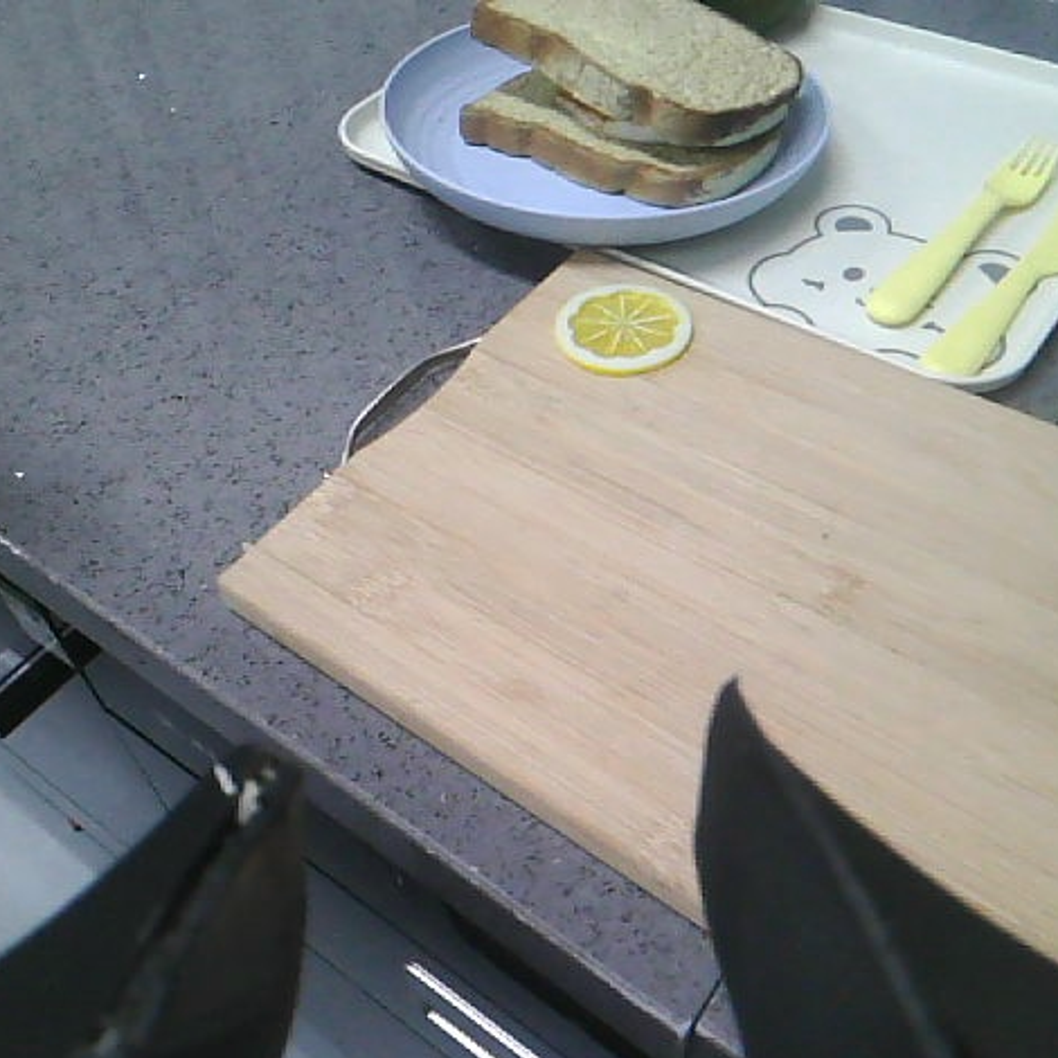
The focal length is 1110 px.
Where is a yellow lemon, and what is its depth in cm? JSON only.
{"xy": [615, 327], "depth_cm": 47.3}
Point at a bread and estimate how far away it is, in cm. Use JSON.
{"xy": [518, 122], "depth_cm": 55.9}
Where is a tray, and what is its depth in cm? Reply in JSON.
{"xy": [930, 111], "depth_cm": 59.3}
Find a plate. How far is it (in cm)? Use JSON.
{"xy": [590, 219], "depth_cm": 48.9}
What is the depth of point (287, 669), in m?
0.395
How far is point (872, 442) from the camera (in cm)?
42.3
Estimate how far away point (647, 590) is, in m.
0.386
